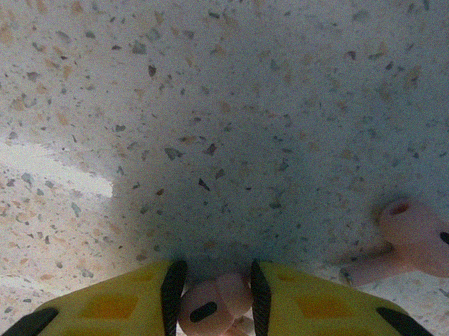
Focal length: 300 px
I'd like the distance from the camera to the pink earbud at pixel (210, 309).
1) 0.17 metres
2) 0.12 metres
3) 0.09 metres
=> 3
